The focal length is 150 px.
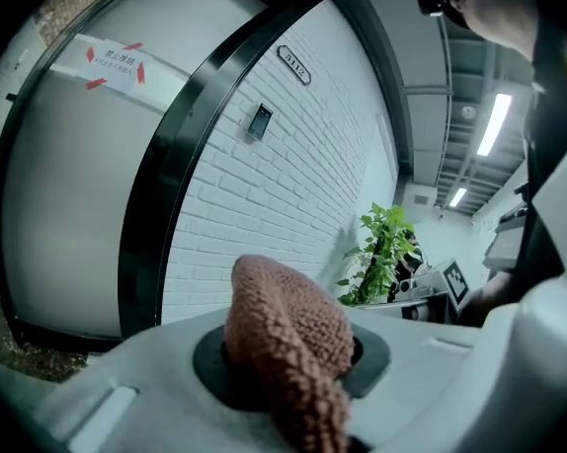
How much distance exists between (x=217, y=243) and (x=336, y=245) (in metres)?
1.044

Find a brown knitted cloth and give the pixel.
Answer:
[283,325]

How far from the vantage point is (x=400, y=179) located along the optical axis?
291.4cm

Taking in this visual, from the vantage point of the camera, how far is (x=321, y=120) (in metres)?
0.793

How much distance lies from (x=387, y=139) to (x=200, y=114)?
2.300 m

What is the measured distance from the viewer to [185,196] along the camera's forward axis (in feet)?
1.476

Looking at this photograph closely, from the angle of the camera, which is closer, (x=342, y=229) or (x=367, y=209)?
(x=342, y=229)

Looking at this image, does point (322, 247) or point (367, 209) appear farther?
point (367, 209)

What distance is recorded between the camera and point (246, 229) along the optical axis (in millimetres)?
648

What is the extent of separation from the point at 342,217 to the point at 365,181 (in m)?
0.616

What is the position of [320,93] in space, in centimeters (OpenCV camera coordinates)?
(21.9, -82.8, 72.7)

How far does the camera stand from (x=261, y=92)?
51.1 centimetres

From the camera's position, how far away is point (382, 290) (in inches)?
46.93

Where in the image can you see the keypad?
[261,121]

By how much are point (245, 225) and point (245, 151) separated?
30.8cm

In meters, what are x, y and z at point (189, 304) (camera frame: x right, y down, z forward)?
(-0.401, 0.326, 0.529)

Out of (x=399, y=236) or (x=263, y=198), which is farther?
(x=399, y=236)

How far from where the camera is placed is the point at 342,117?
3.042 ft

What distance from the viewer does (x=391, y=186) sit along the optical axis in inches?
100.92
